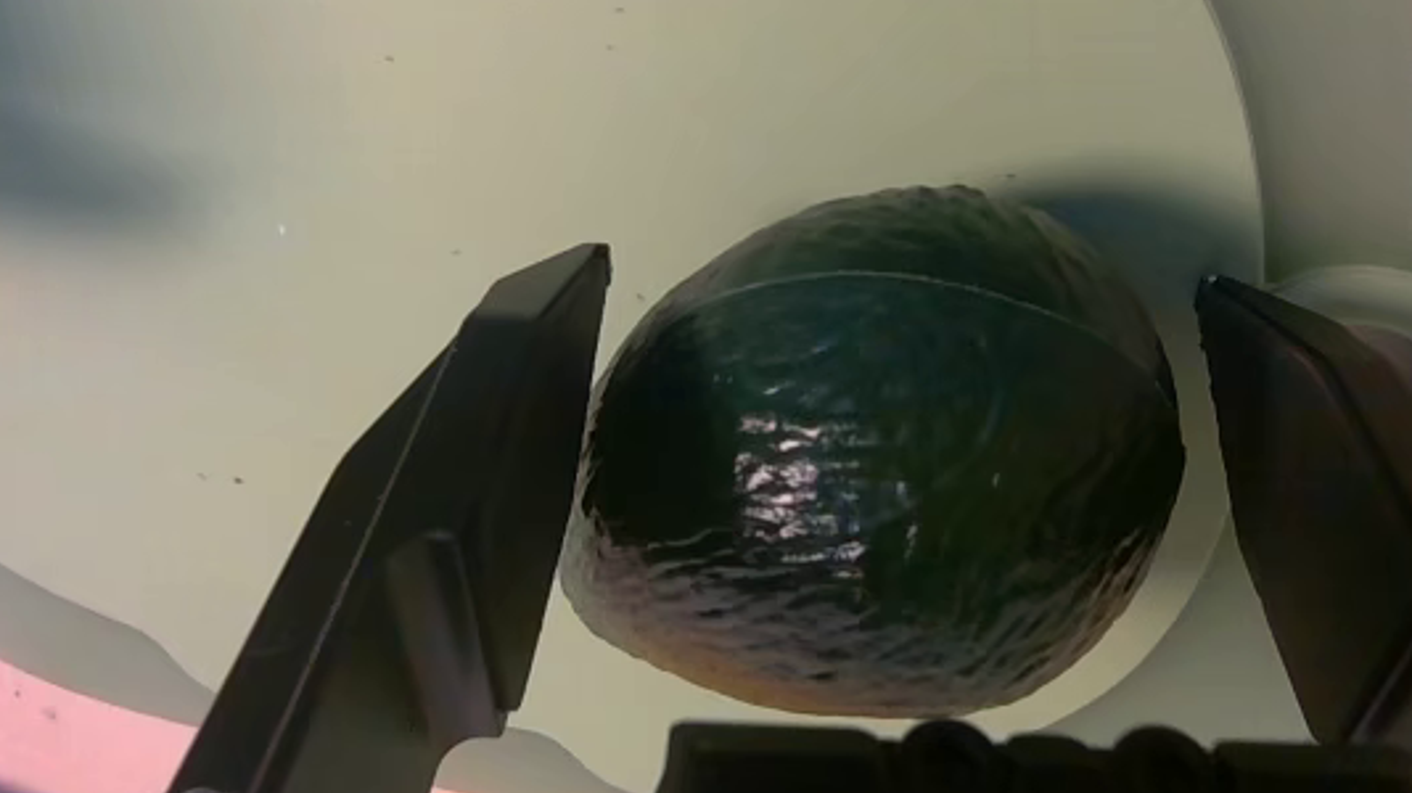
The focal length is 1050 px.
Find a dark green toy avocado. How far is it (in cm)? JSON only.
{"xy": [884, 479], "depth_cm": 9.2}
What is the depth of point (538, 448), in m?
0.093
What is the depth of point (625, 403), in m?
0.104
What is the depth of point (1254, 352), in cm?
10.6
